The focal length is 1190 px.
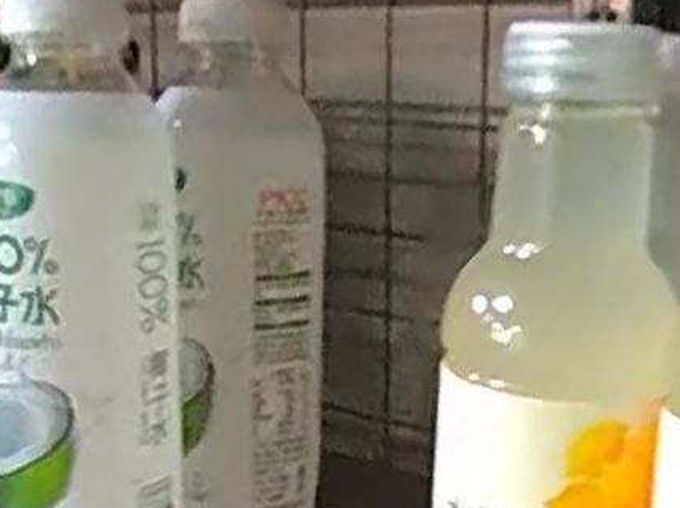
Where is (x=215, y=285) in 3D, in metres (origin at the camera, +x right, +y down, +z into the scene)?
(-0.045, 0.011, 0.431)

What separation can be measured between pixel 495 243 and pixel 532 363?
3.4 cm

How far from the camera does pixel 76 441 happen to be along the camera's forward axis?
14.96 inches

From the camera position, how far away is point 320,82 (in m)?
0.63

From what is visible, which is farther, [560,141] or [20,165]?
[20,165]

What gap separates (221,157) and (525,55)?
0.15 meters

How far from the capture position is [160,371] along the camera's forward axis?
1.304 feet

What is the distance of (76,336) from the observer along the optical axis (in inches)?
14.94

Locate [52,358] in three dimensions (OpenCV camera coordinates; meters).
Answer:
(-0.091, 0.033, 0.378)

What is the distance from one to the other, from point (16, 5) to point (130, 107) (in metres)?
0.05

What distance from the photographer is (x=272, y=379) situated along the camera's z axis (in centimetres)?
43.7

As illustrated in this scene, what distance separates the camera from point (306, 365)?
0.45 m

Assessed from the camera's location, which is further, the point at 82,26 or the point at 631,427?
the point at 82,26

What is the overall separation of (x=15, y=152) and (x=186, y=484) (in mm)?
135

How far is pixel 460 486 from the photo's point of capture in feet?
1.02

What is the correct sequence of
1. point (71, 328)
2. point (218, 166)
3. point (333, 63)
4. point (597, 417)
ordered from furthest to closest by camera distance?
point (333, 63), point (218, 166), point (71, 328), point (597, 417)

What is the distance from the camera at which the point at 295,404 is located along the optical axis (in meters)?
0.45

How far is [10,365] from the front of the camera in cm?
37.8

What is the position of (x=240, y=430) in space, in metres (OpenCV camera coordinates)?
(-0.036, 0.065, 0.436)

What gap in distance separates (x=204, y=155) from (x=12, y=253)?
0.08 metres

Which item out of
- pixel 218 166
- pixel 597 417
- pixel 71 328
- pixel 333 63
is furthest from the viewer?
pixel 333 63

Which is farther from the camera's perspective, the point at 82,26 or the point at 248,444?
the point at 248,444

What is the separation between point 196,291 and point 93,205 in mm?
62
